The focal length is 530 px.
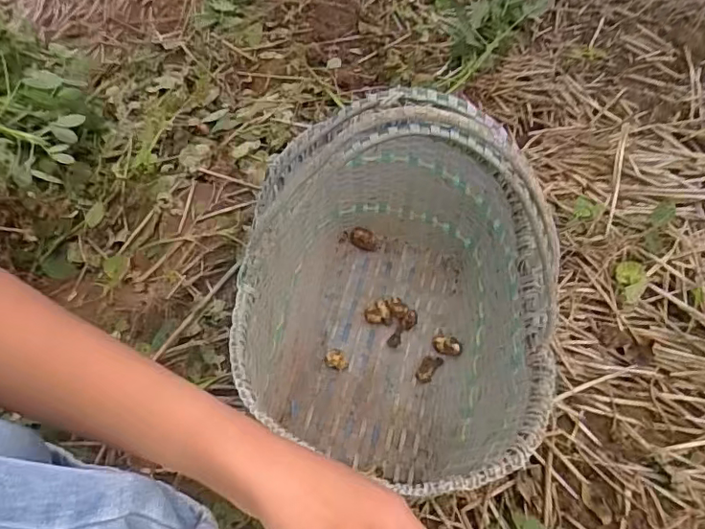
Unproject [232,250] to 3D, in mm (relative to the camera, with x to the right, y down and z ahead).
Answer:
(-144, -17, 642)

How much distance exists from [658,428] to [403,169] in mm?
389

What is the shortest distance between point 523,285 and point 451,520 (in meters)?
0.239

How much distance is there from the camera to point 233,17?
0.929 m

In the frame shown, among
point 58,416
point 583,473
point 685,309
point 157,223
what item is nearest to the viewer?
point 58,416

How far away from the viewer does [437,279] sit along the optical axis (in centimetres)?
62.5

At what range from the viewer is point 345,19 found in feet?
2.987

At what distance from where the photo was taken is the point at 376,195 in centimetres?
61.0

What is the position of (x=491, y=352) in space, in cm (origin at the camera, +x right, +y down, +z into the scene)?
(13.5, 8.5, 51.6)

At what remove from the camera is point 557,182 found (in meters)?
0.699

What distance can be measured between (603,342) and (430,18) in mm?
601

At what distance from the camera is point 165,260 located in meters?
0.641

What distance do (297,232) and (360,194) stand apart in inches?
3.65

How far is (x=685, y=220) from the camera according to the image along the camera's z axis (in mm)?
649

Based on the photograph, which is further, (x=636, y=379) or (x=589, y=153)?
(x=589, y=153)

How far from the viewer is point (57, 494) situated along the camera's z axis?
7.82 inches

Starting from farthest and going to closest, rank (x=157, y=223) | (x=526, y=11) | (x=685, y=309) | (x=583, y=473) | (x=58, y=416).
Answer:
1. (x=526, y=11)
2. (x=157, y=223)
3. (x=685, y=309)
4. (x=583, y=473)
5. (x=58, y=416)

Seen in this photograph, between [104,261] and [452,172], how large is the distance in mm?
456

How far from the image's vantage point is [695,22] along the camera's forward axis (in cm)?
85.7

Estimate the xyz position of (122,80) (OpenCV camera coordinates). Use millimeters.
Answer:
(-405, -325, 940)

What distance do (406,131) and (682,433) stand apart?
466mm

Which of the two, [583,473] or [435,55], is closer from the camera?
[583,473]

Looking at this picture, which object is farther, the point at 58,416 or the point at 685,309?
the point at 685,309
